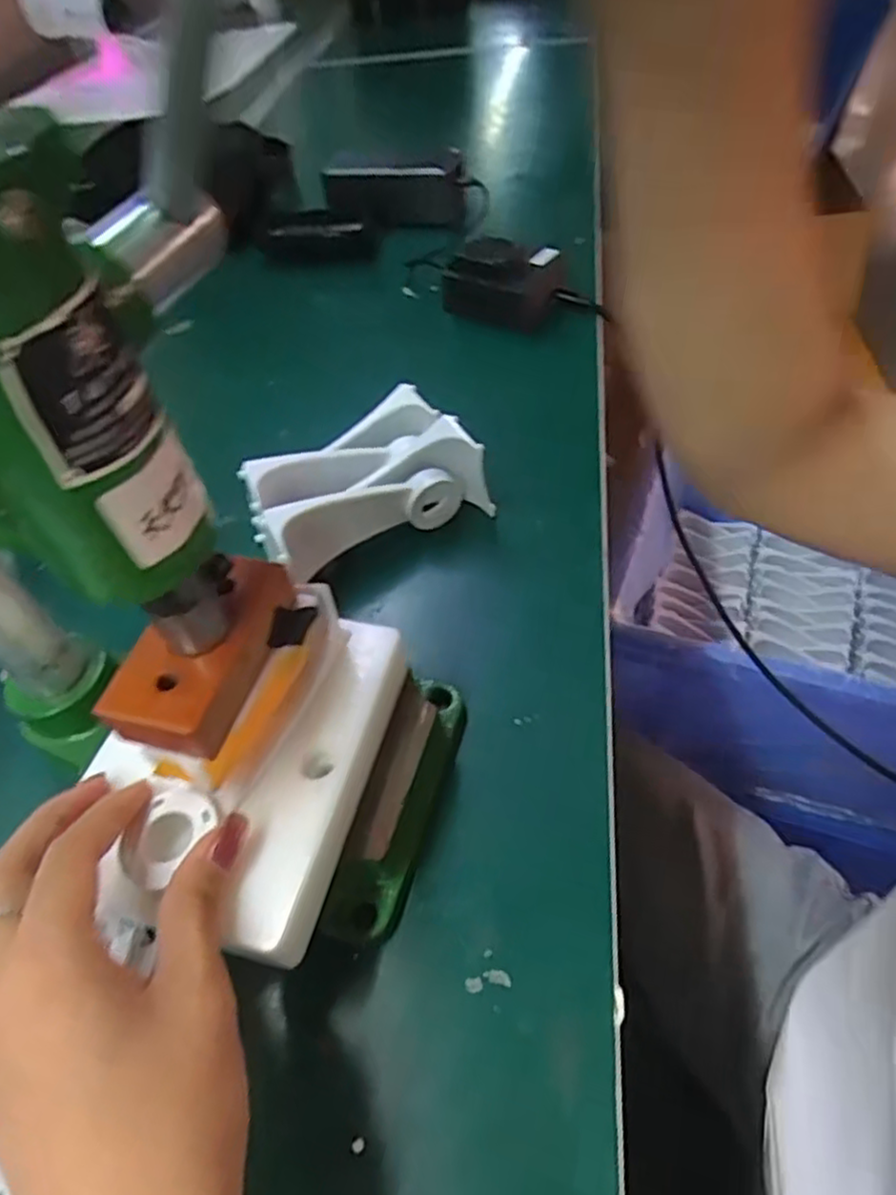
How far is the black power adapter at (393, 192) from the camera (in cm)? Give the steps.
Edges: (325, 198), (464, 194)
Physical size ≈ 13.6 cm
Size in pixels = √((464 − 325)² + (198 − 194)²) = 139 px
Focal length ≈ 690 px
Depth = focal length × physical size ÷ size in pixels = 690 × 13.6 ÷ 139 = 67.5 cm
